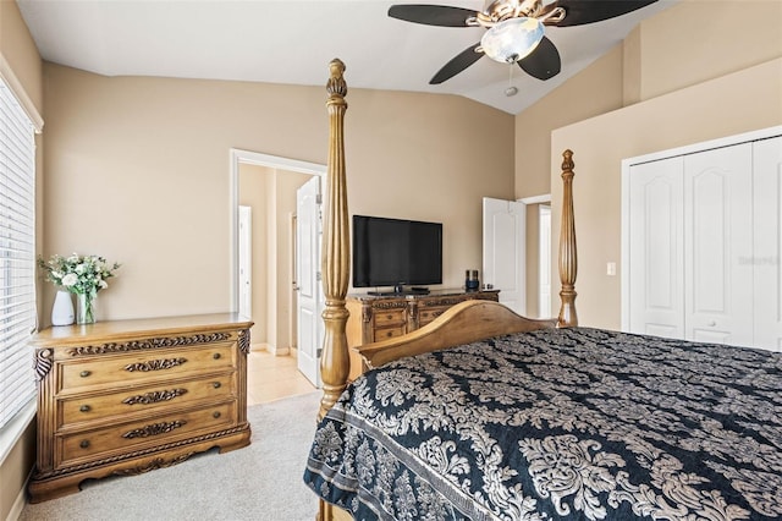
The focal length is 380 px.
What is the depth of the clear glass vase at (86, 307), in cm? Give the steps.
Edge pixels: (85, 293), (85, 324)
True span ≈ 20.9 cm
Span in the image = 324 - 293 = 31 px
Distance = focal length * true span / span in the image = 380 * 20.9 / 31 = 256.2 cm
